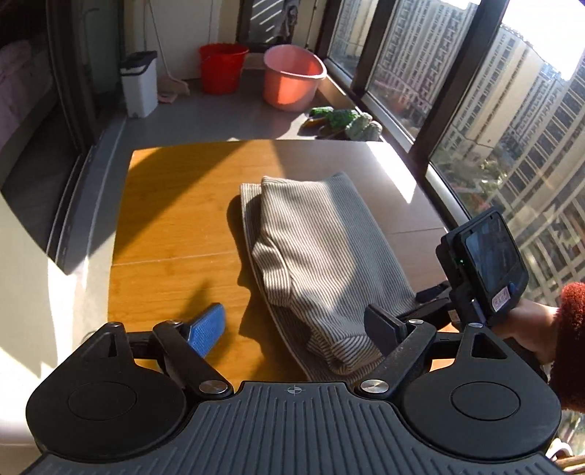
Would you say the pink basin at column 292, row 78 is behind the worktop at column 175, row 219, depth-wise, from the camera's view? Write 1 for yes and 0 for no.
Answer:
1
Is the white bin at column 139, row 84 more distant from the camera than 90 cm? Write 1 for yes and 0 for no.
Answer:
1
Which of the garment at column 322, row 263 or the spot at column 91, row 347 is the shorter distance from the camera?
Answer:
Going with the spot at column 91, row 347.
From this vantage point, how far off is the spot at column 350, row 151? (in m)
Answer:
Roughly 0.539 m from the viewpoint.
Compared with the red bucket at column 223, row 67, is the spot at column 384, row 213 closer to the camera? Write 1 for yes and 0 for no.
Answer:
1
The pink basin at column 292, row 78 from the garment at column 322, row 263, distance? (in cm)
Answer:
138.2 cm or so.
